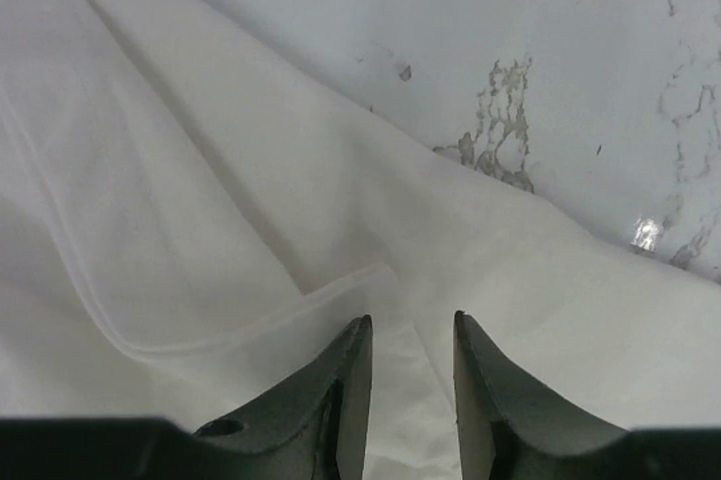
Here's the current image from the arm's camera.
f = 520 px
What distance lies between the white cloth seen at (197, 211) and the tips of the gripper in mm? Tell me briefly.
I estimate 66 mm.

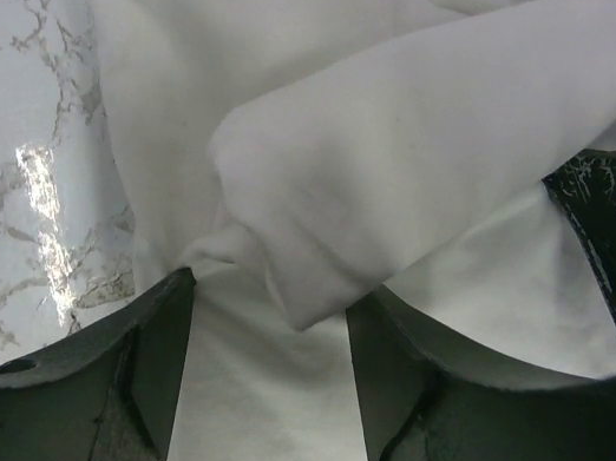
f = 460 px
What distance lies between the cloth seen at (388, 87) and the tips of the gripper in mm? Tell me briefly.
I estimate 70 mm.

